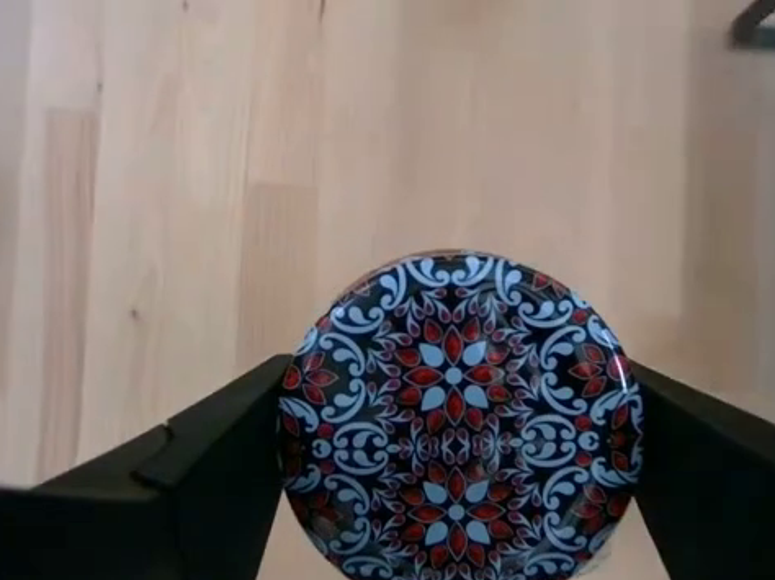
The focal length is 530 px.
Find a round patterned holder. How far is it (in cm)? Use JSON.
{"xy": [461, 401], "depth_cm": 8.2}
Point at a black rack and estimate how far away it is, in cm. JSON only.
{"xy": [759, 35], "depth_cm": 34.4}
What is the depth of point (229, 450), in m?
0.07
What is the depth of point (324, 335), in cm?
8.4
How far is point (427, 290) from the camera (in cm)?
8.3
